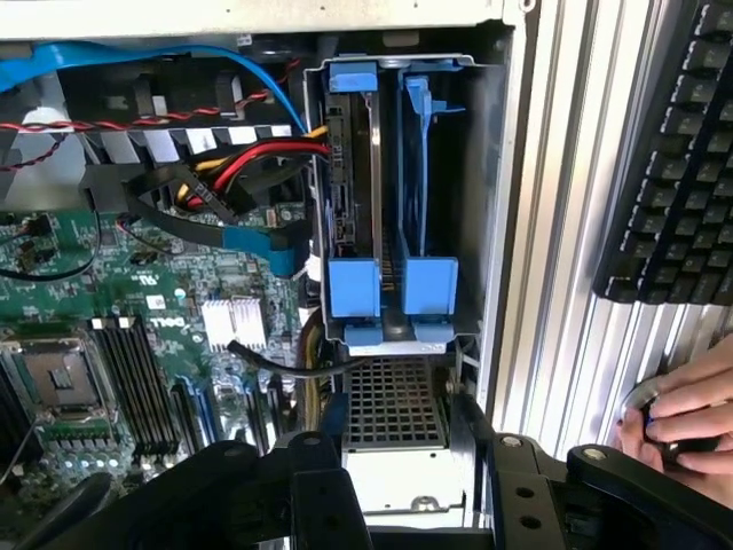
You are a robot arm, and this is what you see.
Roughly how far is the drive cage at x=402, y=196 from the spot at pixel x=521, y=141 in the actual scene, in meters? 0.074
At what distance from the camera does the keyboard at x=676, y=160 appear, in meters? 0.295
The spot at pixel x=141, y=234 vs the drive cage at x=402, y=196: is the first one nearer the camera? nope
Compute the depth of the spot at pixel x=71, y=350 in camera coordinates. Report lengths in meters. 0.361
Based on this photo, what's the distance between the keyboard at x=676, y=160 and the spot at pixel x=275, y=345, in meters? 0.318
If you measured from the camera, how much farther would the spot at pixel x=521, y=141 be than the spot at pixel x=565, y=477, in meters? 0.057
